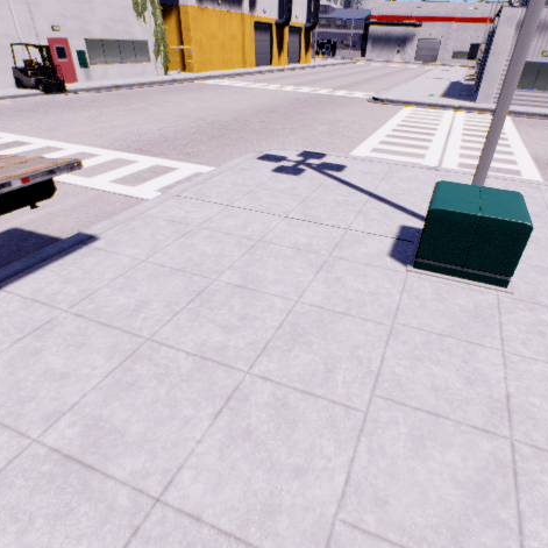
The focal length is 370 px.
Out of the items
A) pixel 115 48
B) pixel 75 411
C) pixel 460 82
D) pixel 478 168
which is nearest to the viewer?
pixel 75 411

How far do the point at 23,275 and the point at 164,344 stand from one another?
106 inches

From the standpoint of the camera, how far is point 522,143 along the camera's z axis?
1512cm

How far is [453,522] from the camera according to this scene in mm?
2516

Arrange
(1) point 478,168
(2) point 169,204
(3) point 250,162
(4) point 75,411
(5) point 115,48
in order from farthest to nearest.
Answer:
(5) point 115,48, (3) point 250,162, (2) point 169,204, (1) point 478,168, (4) point 75,411

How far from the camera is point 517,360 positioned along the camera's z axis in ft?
13.0

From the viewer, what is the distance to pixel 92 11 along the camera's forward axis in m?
25.6

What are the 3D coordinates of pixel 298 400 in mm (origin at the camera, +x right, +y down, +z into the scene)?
(241, 1223, 3492)

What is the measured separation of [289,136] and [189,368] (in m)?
12.8

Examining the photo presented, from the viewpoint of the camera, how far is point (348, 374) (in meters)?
3.79

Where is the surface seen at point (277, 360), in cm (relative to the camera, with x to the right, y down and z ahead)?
(5, 94, 396)

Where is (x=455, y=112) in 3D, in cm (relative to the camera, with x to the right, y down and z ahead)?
(1081, -951, 2215)

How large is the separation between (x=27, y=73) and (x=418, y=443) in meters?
26.2

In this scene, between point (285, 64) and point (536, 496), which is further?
point (285, 64)

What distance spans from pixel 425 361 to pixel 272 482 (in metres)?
2.11

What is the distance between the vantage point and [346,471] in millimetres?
2875

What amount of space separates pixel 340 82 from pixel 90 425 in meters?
39.8

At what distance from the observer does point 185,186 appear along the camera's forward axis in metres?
8.63

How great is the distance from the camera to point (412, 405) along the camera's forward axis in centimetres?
342

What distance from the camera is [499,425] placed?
3.22 meters

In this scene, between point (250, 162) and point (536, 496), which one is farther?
point (250, 162)

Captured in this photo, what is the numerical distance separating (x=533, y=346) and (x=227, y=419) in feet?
11.8

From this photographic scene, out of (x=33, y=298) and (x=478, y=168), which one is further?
(x=478, y=168)
